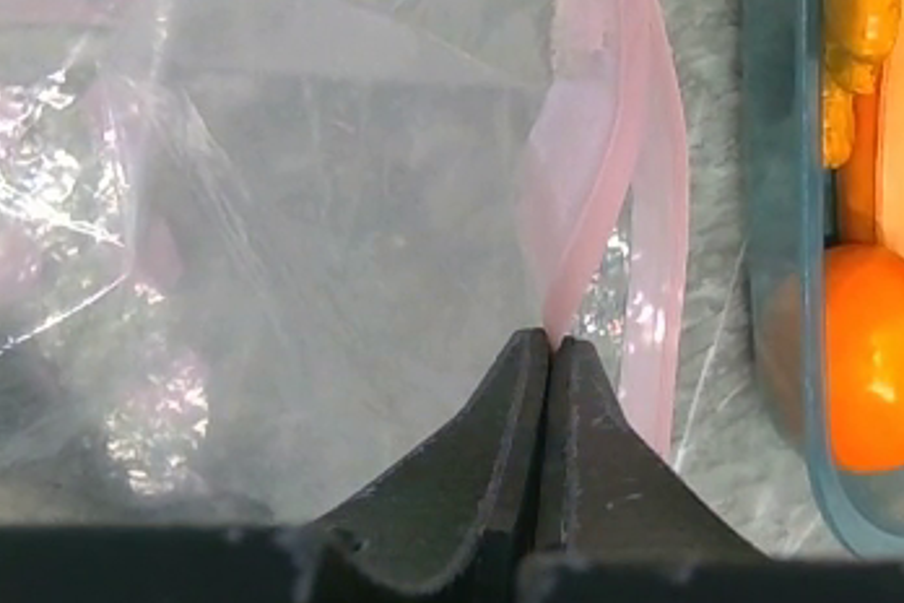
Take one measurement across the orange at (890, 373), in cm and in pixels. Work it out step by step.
Actual size ≈ 8.1 cm
Opposite edges: (887, 249), (893, 470)
Size in pixels = √((893 − 887)² + (470 − 249)²) = 221 px
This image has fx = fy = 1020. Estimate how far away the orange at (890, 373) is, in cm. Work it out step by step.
Distance from the camera = focal length × actual size / size in pixels = 1020 × 8.1 / 221 = 37.4 cm
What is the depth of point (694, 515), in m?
0.08
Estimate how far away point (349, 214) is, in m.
0.34
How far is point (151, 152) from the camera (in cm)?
30.4
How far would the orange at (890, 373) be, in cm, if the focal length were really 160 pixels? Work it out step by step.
Distance from the camera = focal length × actual size / size in pixels = 160 × 8.1 / 221 = 5.9 cm
